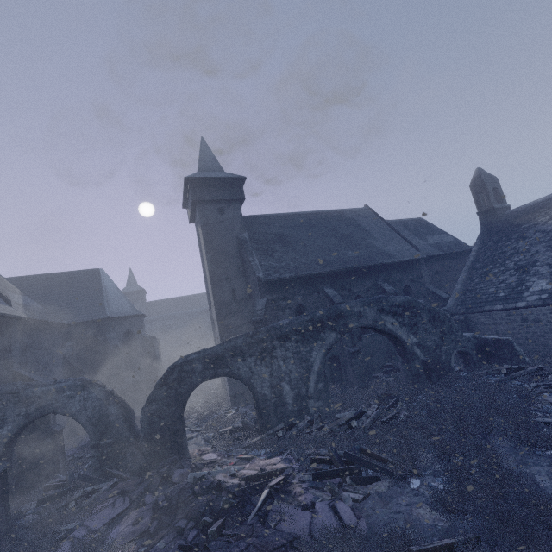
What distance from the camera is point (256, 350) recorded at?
463 inches

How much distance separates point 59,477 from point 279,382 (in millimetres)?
9590

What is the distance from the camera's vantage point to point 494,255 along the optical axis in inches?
735

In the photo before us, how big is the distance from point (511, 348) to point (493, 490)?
10.2 metres

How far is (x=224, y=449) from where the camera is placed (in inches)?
436

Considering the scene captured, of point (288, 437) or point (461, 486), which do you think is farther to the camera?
point (288, 437)

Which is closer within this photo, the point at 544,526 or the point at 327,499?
the point at 544,526

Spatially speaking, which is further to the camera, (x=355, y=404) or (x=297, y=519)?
(x=355, y=404)

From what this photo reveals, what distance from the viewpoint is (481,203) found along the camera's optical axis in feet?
70.1

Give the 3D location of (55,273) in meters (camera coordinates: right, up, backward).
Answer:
(-18.29, 0.18, -22.91)

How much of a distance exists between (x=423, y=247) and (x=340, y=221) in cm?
708

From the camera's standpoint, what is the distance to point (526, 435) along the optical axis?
24.8 ft

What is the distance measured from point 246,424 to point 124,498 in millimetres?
4932

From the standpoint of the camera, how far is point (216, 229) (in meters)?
19.1

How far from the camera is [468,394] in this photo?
1152cm

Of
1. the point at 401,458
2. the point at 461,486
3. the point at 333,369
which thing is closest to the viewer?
the point at 461,486

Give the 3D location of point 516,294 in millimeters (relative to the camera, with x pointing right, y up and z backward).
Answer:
(13456, -1039, -15461)

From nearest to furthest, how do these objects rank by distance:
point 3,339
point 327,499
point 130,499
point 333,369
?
point 327,499 → point 130,499 → point 3,339 → point 333,369

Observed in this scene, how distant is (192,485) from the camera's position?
786 centimetres

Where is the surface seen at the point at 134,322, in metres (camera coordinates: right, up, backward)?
(-11.52, -3.77, -22.55)

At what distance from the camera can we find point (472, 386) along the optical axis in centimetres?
1212

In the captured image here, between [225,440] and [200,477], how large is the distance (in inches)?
153

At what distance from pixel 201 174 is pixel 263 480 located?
722 inches
